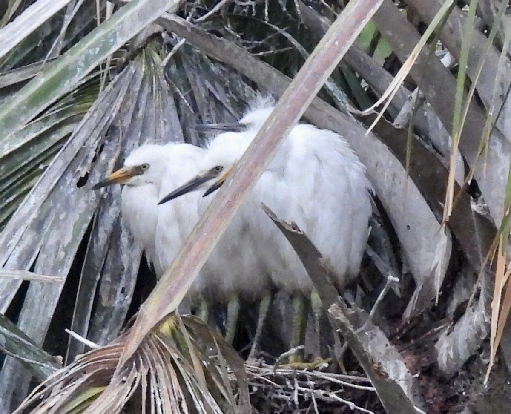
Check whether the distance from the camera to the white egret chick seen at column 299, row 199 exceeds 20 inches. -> Yes.
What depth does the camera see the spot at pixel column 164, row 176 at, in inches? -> 47.7 inches.
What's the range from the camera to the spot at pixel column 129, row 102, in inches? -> 45.2 inches.
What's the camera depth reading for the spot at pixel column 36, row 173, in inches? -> 42.7 inches.
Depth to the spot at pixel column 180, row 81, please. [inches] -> 46.4 inches.
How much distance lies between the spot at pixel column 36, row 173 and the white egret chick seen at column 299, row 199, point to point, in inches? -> 10.4 inches.
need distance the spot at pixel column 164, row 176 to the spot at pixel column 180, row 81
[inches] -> 4.2 inches.
